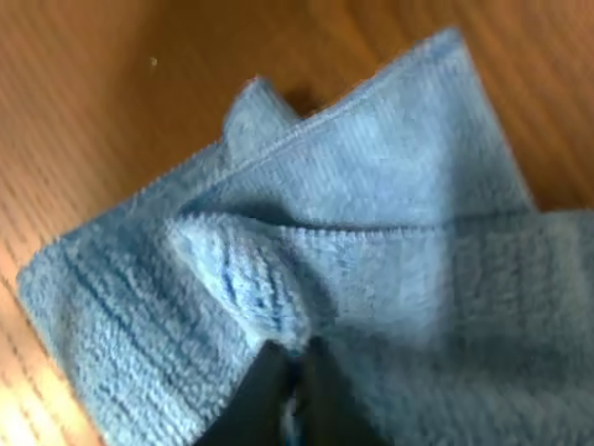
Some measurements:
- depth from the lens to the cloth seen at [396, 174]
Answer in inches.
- 4.8 inches
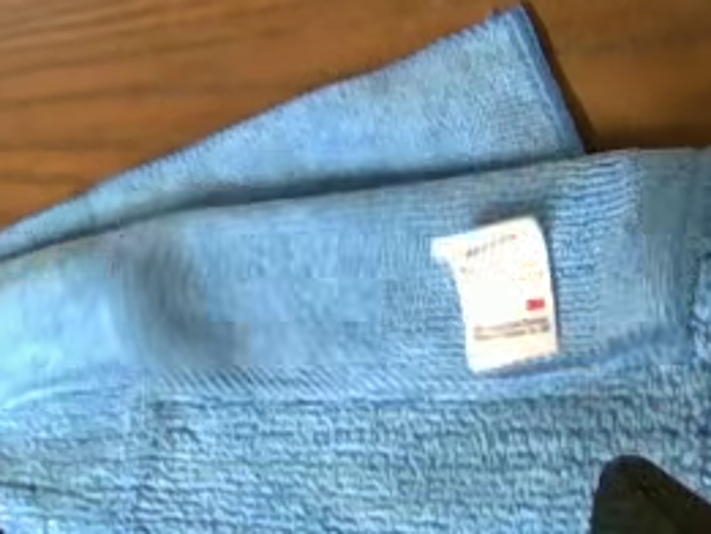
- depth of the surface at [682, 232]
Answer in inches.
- 7.4 inches
